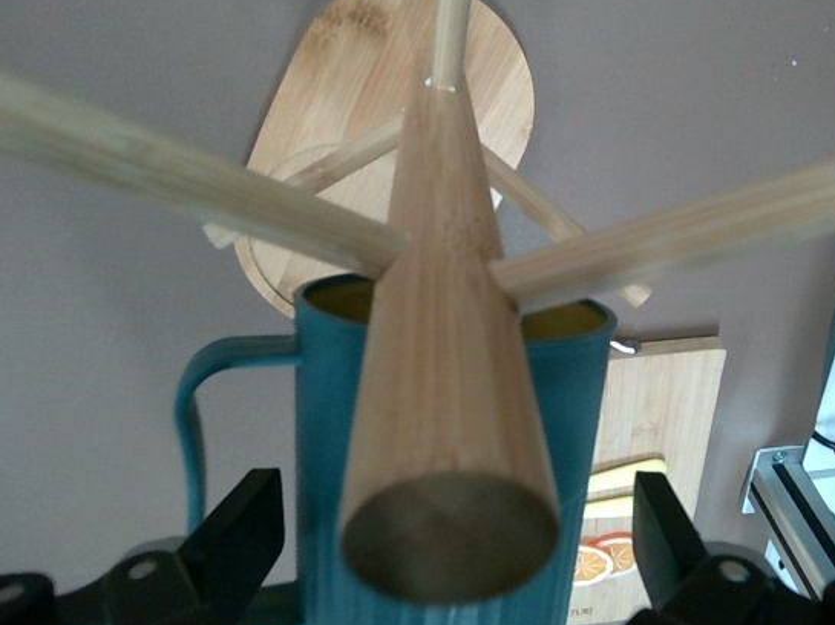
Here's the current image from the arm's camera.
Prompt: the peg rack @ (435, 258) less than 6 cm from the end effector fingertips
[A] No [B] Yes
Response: A

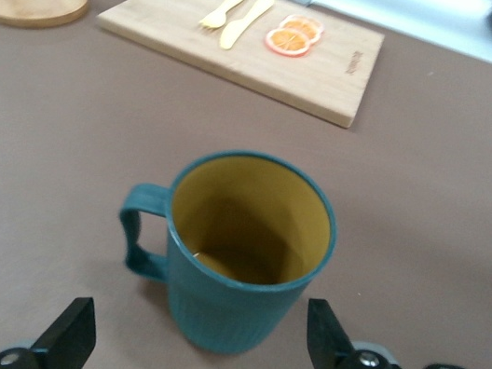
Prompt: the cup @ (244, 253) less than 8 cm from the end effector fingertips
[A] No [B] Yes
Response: A

